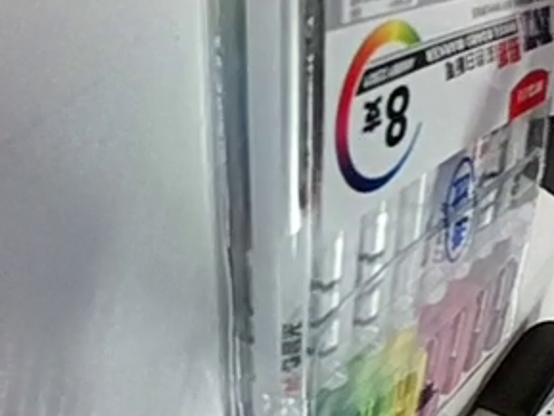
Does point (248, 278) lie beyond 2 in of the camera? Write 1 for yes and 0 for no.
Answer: 1
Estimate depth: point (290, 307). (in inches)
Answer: Approximately 4.0 in.
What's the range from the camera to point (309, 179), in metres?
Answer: Estimated at 0.093 m.
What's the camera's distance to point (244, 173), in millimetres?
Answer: It's about 93 mm away.
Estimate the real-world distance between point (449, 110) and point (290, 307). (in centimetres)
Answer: My estimate is 4.8 cm.
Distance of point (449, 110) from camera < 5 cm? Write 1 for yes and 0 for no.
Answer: 0
